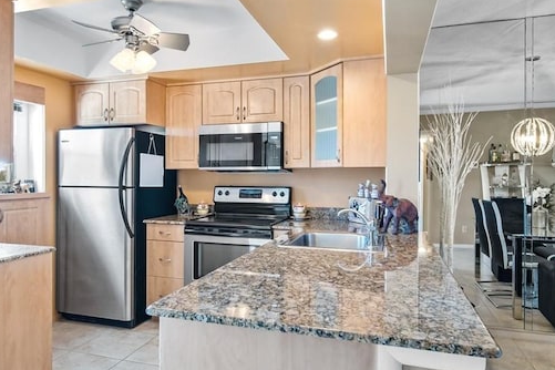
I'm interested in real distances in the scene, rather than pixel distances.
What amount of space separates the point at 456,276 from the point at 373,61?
2.53 m

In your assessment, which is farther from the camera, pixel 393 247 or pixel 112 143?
pixel 112 143

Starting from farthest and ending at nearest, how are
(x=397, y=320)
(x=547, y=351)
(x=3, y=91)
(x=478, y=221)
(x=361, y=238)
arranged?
1. (x=478, y=221)
2. (x=547, y=351)
3. (x=361, y=238)
4. (x=3, y=91)
5. (x=397, y=320)

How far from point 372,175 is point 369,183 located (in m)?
0.55

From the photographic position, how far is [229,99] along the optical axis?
3486mm

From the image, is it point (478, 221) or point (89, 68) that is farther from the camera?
point (478, 221)

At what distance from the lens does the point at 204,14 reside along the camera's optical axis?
275cm

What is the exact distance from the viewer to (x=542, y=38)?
326cm

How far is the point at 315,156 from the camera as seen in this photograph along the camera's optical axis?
10.6 feet

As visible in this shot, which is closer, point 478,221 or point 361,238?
point 361,238

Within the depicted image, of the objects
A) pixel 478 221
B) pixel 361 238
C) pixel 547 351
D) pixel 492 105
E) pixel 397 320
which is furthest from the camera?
pixel 478 221

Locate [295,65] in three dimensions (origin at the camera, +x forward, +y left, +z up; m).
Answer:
(3.07, -0.14, 0.97)

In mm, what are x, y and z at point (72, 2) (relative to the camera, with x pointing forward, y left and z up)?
(1960, 1086, 966)

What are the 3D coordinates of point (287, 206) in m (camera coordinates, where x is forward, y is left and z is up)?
(3.57, -0.09, -0.20)

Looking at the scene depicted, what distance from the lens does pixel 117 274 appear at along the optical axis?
3258mm

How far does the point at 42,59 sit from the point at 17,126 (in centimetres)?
72

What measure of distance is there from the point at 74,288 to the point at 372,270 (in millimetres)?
2889

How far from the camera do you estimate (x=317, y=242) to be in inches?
103

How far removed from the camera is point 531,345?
3080mm

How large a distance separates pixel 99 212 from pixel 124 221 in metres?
0.26

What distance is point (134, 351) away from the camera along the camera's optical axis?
2.82 m

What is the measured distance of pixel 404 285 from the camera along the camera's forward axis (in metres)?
1.36

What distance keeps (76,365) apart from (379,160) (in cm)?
261
